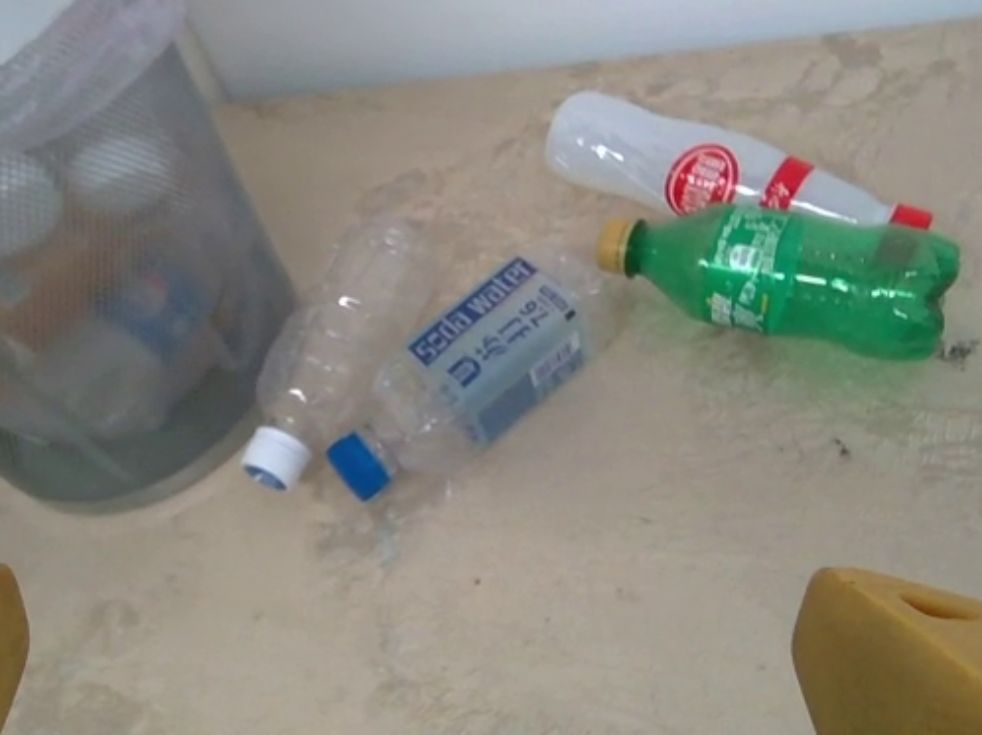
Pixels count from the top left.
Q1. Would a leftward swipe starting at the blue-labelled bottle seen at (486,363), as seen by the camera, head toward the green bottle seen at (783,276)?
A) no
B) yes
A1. A

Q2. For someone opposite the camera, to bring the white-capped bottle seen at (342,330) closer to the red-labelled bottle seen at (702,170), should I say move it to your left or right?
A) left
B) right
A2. A

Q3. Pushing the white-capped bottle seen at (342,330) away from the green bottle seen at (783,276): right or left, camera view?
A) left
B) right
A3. A

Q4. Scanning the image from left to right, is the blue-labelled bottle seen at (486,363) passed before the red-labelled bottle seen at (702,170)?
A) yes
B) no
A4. A

